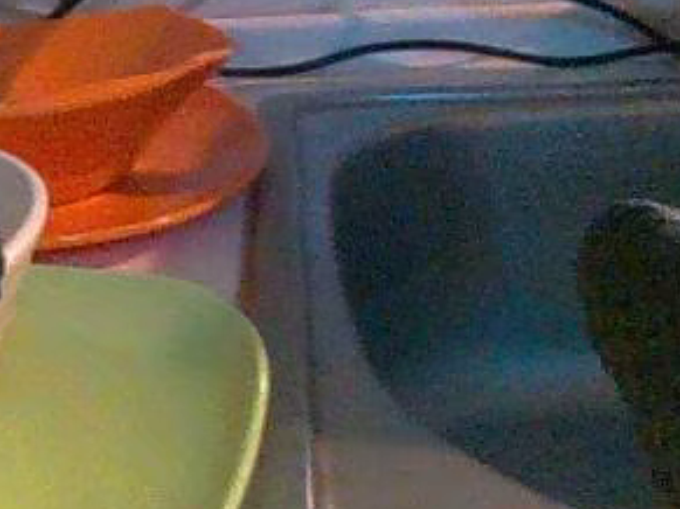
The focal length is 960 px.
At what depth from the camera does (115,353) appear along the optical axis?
0.825 ft

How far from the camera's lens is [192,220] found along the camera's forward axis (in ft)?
1.228

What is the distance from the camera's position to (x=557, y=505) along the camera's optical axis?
22.0cm

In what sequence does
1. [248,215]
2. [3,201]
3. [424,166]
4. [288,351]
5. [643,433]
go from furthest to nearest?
1. [424,166]
2. [248,215]
3. [288,351]
4. [3,201]
5. [643,433]

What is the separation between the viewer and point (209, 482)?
0.204 metres

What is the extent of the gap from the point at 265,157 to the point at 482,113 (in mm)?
148

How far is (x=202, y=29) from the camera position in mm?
430

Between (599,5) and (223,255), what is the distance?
0.314m

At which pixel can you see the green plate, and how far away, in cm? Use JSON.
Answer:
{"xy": [78, 484], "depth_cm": 20.7}

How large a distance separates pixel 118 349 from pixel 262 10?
36.0 centimetres

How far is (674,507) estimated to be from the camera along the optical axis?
93 millimetres

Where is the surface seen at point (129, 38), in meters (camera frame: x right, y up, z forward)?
(-0.105, 0.107, 0.451)

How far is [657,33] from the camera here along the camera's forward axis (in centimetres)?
56.4

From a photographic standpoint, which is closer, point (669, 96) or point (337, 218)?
point (337, 218)

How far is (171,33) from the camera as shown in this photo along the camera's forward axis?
0.442 meters

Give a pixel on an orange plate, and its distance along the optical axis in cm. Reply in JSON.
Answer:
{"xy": [157, 171], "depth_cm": 40.8}

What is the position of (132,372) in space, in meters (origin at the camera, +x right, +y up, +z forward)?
(-0.055, -0.031, 0.243)

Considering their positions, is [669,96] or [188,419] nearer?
[188,419]

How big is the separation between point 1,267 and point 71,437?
0.425ft
